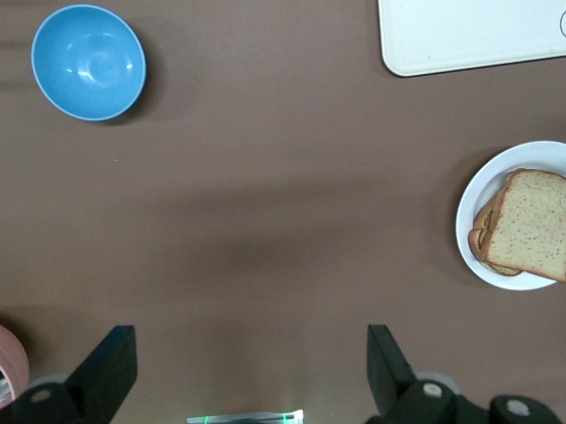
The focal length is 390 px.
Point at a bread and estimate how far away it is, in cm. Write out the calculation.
Position in the image: (536, 217)
Opposite edges: (521, 270), (546, 171)
Apparent size = sqrt((546 - 521)^2 + (270 - 171)^2) = 102 px
Physical size ≈ 13.9 cm
Distance from the camera = focal length * physical size / apparent size = 390 * 13.9 / 102 = 53.1 cm
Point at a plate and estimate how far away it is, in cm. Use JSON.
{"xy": [561, 158], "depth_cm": 54.2}
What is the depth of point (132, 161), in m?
0.55
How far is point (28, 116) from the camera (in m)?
0.53
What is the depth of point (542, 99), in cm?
54.7
